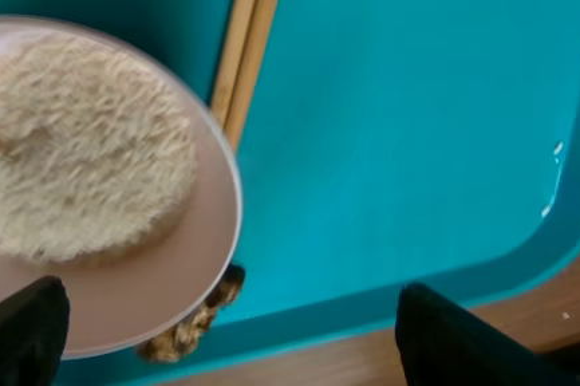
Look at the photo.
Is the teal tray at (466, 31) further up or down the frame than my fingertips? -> up
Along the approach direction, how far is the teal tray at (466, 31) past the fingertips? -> 0.105 metres
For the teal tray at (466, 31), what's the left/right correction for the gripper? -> right by 0.093 metres
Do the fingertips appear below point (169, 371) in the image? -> no
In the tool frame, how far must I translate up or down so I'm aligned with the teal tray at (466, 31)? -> up by 0.037 metres
